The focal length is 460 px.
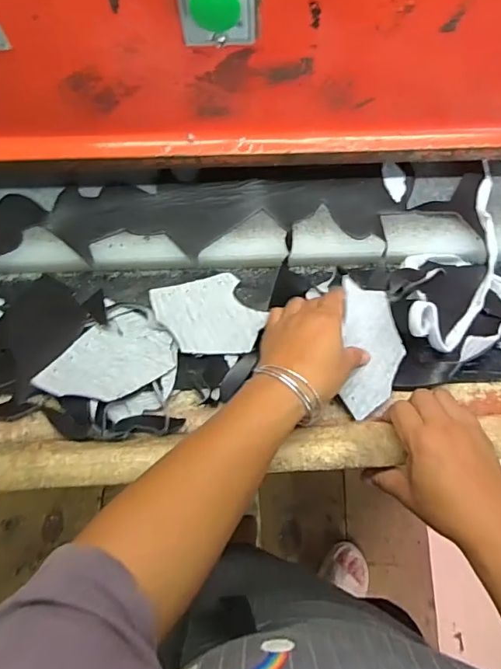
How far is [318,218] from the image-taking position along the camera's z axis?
20.70 inches

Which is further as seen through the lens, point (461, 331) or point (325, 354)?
point (461, 331)

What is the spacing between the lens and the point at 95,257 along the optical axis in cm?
52.0

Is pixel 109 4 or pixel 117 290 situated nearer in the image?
pixel 109 4

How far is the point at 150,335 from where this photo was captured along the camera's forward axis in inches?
20.47

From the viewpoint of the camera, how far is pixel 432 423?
41.0 centimetres

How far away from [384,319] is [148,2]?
371 mm

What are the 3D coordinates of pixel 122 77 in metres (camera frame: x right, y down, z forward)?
(-0.121, -0.243, 0.399)

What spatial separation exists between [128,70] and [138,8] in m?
0.065

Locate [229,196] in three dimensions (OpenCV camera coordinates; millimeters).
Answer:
(-25, -172, 538)

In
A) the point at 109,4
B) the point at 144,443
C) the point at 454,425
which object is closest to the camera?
the point at 109,4

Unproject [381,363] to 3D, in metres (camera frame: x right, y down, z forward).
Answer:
(0.137, 0.024, 0.484)

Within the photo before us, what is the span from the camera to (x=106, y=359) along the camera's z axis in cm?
50.7

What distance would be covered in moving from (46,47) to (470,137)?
17.18 inches

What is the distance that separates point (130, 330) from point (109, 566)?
26.5cm

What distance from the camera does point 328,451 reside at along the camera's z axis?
446 millimetres

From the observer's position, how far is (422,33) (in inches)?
13.87

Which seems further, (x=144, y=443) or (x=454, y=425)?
(x=144, y=443)

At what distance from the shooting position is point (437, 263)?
53.5 centimetres

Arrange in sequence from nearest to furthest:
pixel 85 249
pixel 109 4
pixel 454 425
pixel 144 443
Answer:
pixel 109 4
pixel 454 425
pixel 144 443
pixel 85 249

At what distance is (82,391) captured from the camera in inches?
18.63

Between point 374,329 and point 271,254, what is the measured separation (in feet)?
0.462

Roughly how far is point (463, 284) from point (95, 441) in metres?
0.420
